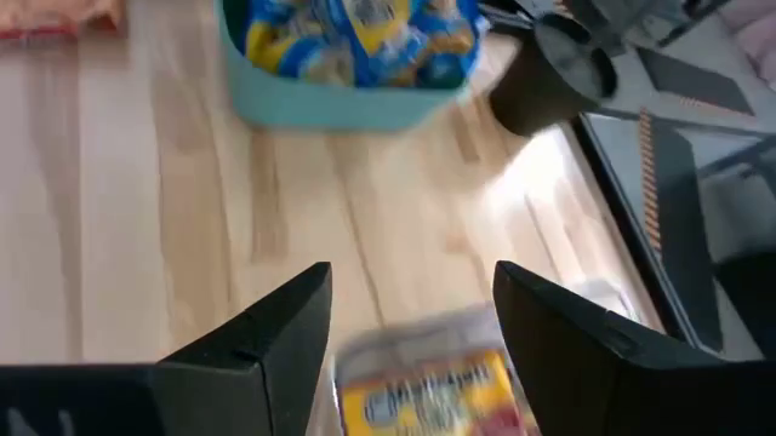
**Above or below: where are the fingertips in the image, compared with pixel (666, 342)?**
above

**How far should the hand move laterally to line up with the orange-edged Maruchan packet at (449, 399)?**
right: 2.9 cm

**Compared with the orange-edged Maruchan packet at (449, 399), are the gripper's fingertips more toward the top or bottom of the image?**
top

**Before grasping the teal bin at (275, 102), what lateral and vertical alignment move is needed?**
left: 8.9 cm / up: 3.2 cm

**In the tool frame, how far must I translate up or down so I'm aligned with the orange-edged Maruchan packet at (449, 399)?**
down: 14.4 cm

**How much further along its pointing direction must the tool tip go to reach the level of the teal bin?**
about 19.3 cm

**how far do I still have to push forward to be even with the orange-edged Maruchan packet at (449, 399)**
about 10.2 cm

